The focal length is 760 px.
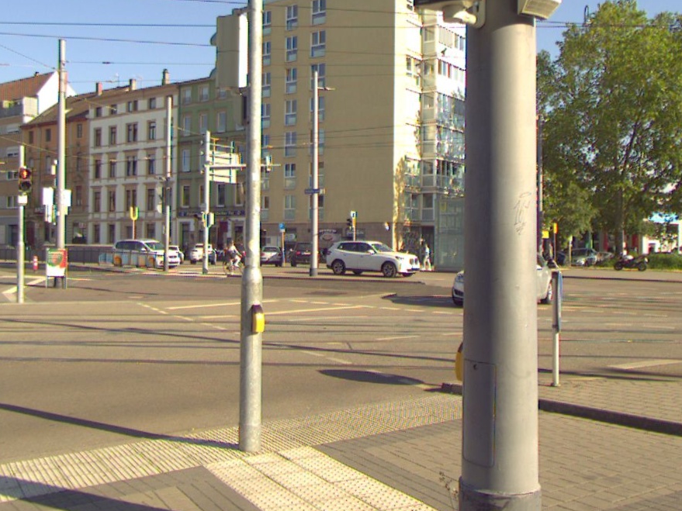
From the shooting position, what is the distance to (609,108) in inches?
2235

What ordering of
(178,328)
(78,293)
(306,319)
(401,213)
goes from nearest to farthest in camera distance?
1. (178,328)
2. (306,319)
3. (78,293)
4. (401,213)

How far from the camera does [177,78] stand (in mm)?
74124

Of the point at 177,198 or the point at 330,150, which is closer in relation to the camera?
the point at 330,150

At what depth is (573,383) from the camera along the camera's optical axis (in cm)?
779

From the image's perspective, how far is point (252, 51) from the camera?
558 cm

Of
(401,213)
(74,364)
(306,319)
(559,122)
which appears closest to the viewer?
(74,364)

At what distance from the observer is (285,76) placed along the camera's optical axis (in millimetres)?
67078

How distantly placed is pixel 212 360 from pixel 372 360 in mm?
1967

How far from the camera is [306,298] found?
19.2m

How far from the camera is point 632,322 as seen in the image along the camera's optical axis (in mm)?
15249

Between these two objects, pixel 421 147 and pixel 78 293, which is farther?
pixel 421 147

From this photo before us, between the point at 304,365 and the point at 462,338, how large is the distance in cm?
620

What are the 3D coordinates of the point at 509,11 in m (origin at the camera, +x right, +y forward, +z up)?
(0.66, 3.04, 0.92)

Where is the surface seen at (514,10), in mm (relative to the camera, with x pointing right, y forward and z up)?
(673, 3022, 919)

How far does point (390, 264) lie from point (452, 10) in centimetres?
3337

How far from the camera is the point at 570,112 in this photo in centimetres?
6104

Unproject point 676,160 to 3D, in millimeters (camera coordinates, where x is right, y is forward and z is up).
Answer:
(24259, 57736, 6689)

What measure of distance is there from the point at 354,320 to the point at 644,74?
1811 inches

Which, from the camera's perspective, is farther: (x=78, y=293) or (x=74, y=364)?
(x=78, y=293)

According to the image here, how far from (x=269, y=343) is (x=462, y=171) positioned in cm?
820

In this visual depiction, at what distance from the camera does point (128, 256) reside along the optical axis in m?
44.8

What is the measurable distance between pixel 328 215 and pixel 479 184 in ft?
202
